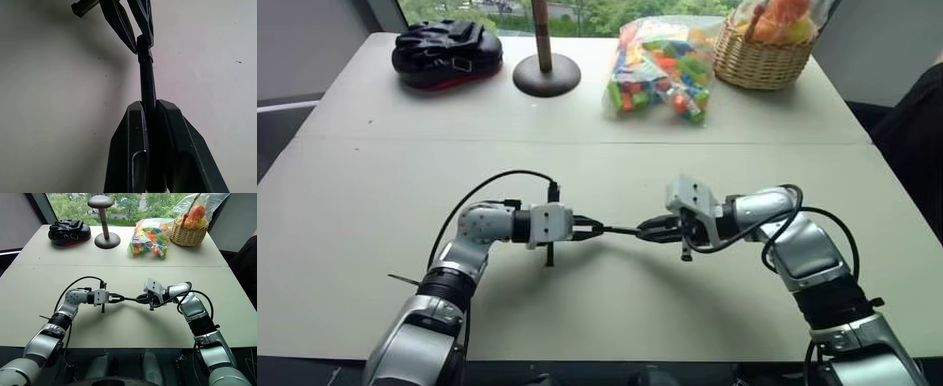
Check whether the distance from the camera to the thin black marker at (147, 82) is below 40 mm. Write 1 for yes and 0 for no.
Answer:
0
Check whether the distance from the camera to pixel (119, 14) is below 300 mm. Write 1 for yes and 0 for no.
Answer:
1
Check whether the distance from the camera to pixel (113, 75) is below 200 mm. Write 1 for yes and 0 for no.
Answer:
1
